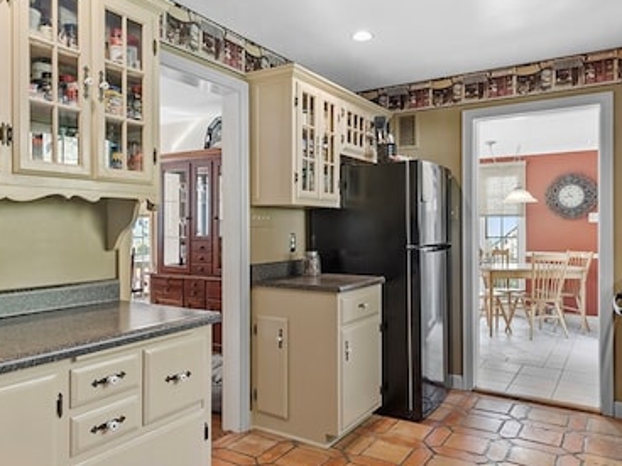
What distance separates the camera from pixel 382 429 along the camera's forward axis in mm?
3125

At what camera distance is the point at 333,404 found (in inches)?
112

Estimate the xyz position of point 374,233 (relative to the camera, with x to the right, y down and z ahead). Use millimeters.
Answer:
(417, 3, 3332)

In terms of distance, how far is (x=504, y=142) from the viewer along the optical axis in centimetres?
667

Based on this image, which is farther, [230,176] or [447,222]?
[447,222]

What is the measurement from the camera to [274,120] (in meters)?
3.04

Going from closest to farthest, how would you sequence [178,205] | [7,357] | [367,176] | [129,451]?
[7,357] < [129,451] < [367,176] < [178,205]

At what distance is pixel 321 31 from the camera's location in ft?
9.68

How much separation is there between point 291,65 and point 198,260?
8.68ft

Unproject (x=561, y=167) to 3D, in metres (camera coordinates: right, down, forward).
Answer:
(3.63, -0.95, 7.31)

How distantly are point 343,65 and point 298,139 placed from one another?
0.90m

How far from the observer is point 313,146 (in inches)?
126

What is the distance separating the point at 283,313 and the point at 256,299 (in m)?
0.21

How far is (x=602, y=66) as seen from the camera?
3.39 m

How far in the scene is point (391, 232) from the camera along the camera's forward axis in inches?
128

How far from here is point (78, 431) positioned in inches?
57.5

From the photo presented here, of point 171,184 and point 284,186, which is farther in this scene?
point 171,184

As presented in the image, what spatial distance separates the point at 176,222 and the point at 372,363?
285 centimetres

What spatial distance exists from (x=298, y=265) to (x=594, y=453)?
205cm

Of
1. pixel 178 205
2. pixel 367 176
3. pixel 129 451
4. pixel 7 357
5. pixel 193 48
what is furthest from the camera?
pixel 178 205

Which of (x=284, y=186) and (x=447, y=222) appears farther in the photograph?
(x=447, y=222)

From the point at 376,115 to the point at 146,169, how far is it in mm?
2364

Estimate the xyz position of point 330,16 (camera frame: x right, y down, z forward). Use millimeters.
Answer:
(104, -1190, 2728)
